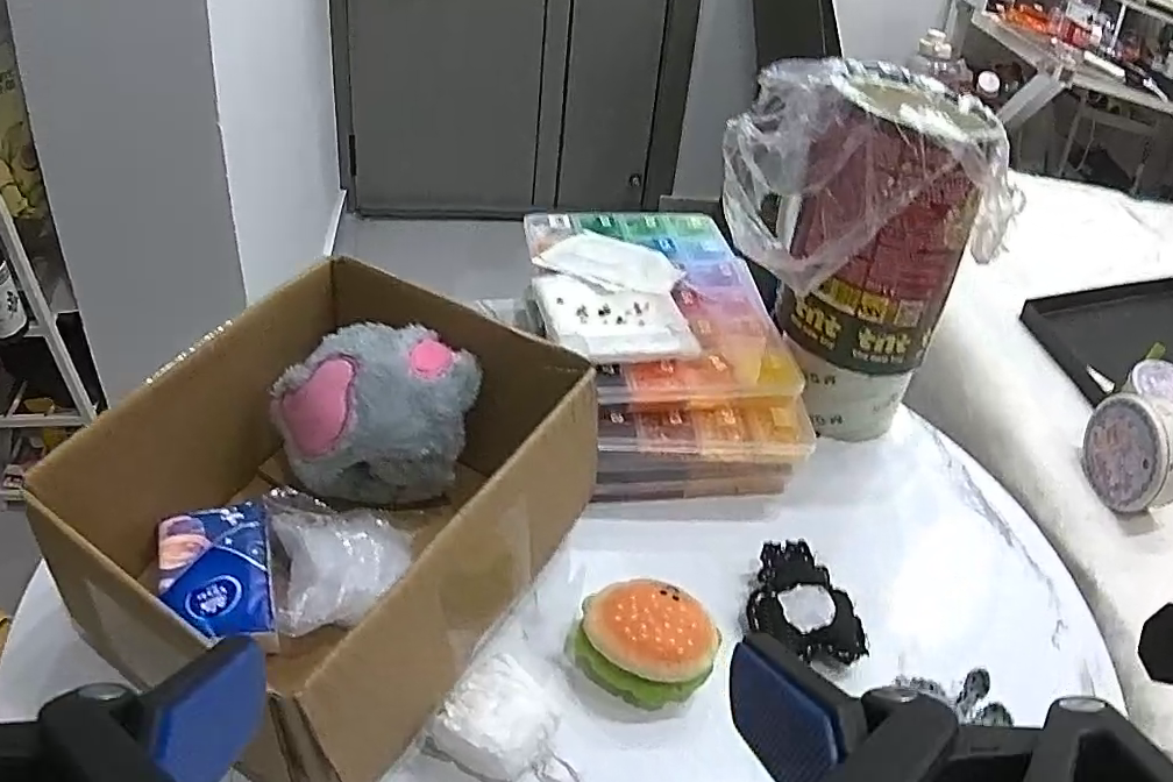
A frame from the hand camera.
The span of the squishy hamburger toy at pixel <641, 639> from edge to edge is 6.0 cm.
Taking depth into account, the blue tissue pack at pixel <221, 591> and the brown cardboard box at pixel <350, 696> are 10.8 cm apart.
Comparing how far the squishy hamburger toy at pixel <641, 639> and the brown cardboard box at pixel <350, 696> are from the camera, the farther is the squishy hamburger toy.
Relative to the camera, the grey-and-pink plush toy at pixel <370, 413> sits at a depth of 36.9 cm.
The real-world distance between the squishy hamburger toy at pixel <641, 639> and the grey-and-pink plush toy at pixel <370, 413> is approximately 14.9 cm.
